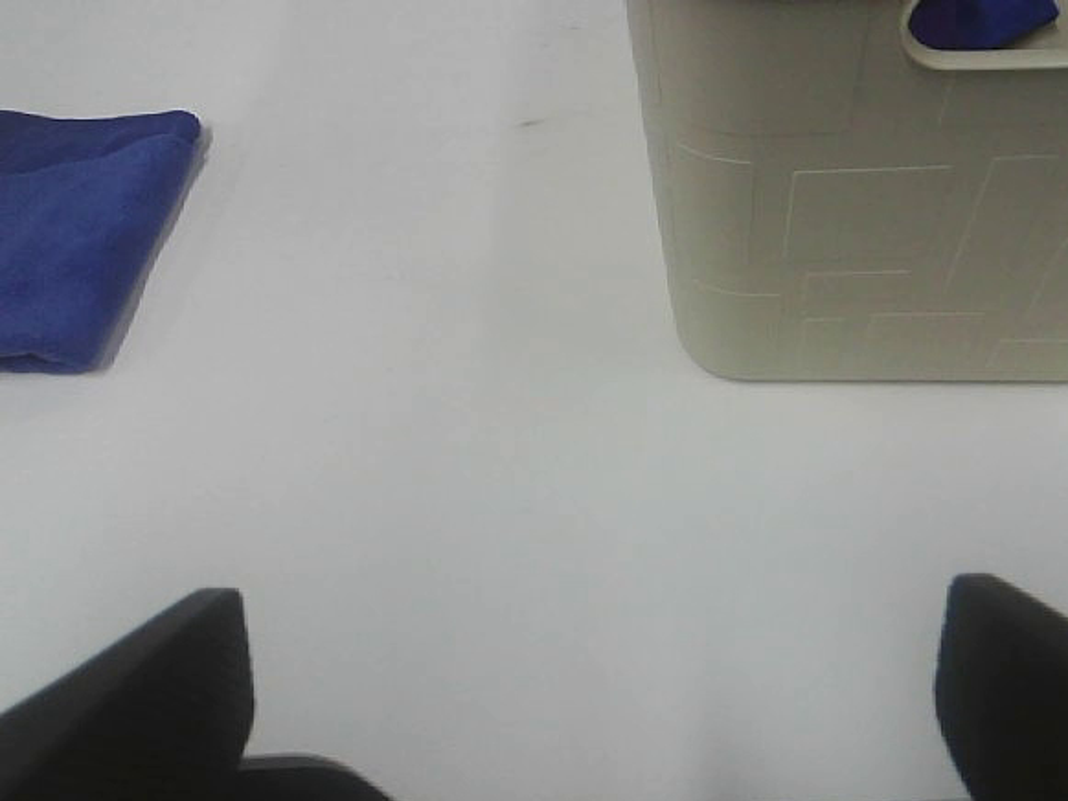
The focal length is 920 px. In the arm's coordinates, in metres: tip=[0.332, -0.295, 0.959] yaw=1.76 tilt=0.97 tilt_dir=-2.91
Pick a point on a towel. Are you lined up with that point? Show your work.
Towel: at (92, 188)
Where the gripper would land if lowered vertically: below the picture
Offset right in the picture ≈ -0.252 m
Offset up in the picture ≈ 0.313 m
Picture right, in the arm's axes = (cos(yaw), sin(yaw)) = (cos(1.76), sin(1.76)) = (-0.188, 0.982)
Picture up, in the arm's axes = (-sin(yaw), cos(yaw)) = (-0.982, -0.188)
Move = offset right × picture right + offset up × picture up = -0.252 × (-0.188, 0.982) + 0.313 × (-0.982, -0.188) = (-0.260, -0.306) m
Target = tip + move = (0.332, -0.295) + (-0.260, -0.306) = (0.072, -0.601) m
Length of the move = √((-0.260)² + (-0.306)²) = 0.402 m
Lined up (within 0.02 m)? 0.402 ≥ 0.02, so no
